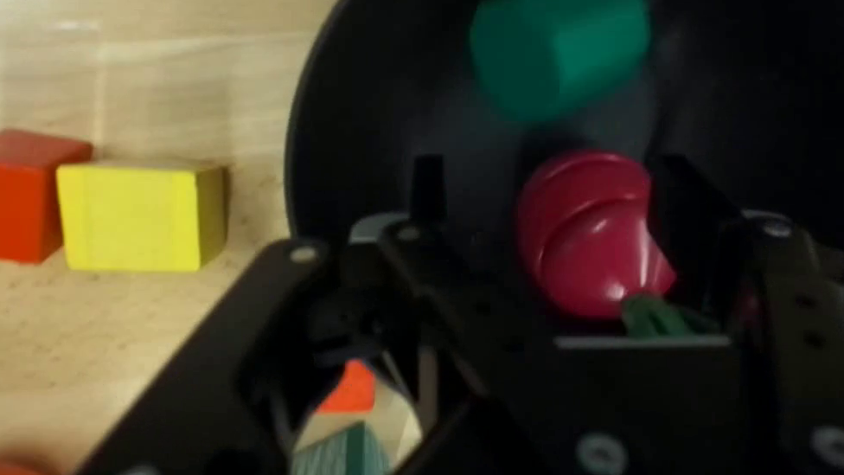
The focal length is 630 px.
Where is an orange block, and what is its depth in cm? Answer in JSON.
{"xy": [1, 214], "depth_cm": 18.6}
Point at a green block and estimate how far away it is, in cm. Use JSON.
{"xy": [558, 38], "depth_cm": 18.2}
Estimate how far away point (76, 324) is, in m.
0.235
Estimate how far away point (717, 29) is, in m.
0.209
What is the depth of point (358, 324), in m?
0.116
